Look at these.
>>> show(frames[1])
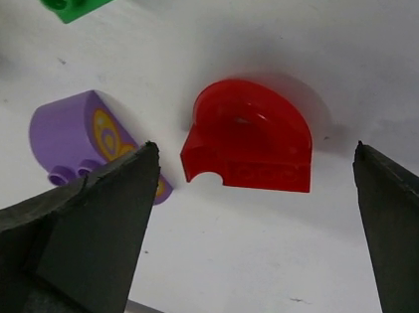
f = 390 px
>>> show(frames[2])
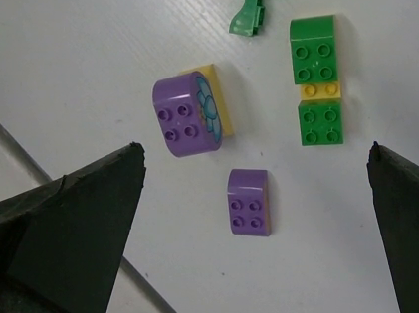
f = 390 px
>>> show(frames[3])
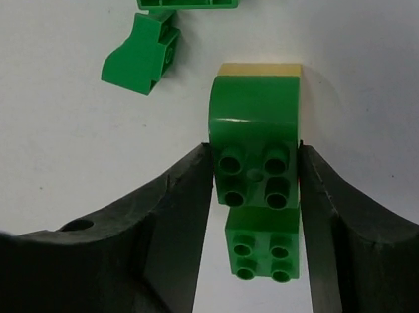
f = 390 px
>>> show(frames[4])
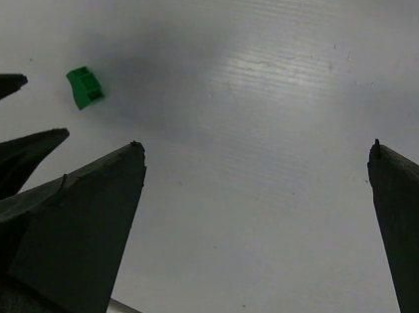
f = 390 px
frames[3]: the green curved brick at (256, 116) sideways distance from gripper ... 0.1 cm to the right.
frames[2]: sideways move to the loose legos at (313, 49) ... 3.6 cm to the right.
